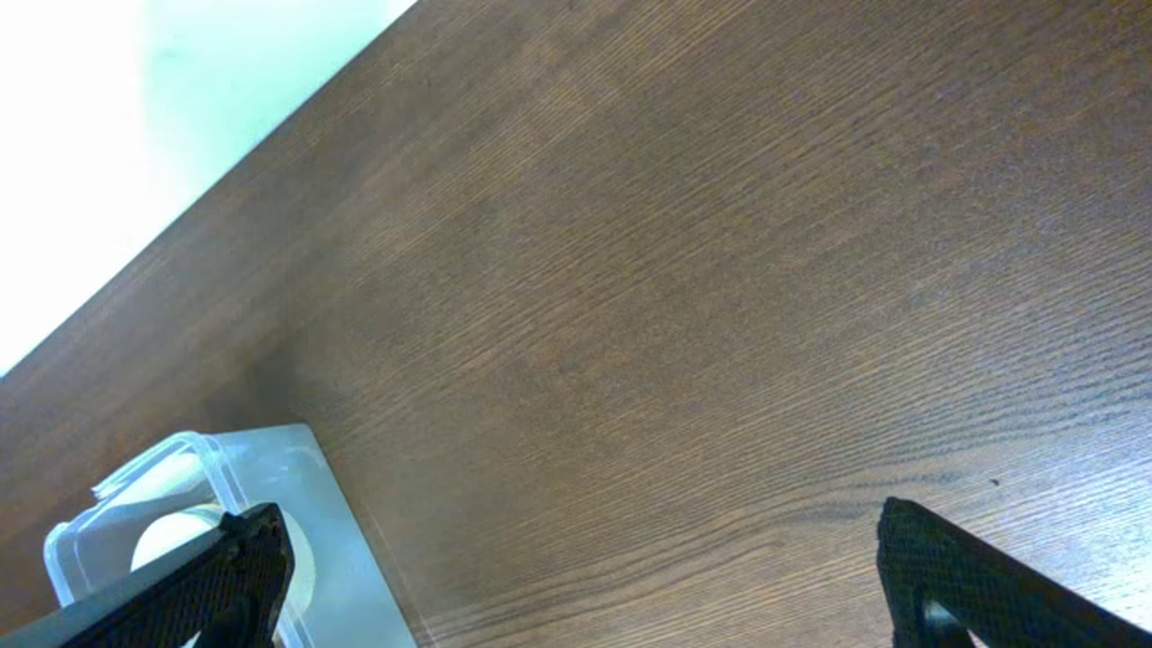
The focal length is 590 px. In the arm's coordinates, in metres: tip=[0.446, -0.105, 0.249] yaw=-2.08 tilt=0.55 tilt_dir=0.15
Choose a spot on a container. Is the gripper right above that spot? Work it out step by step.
Container: at (234, 470)
Spot straight below the gripper: (728, 382)
Gap right in the picture ≈ -0.291 m
Gap up in the picture ≈ -0.062 m
Picture right, in the arm's axes = (cos(yaw), sin(yaw)) = (cos(-2.08), sin(-2.08)) = (-0.487, -0.873)
Picture up, in the arm's axes = (-sin(yaw), cos(yaw)) = (0.873, -0.487)
Move = gap right × picture right + gap up × picture up = -0.291 × (-0.487, -0.873) + (-0.062) × (0.873, -0.487) = (0.088, 0.284) m
Goal = tip + move = (0.446, -0.105) + (0.088, 0.284) = (0.534, 0.179) m
Length of the move = √(0.088² + 0.284²) = 0.297 m
Lined up (within 0.02 m)? 0.297 ≥ 0.02, so no
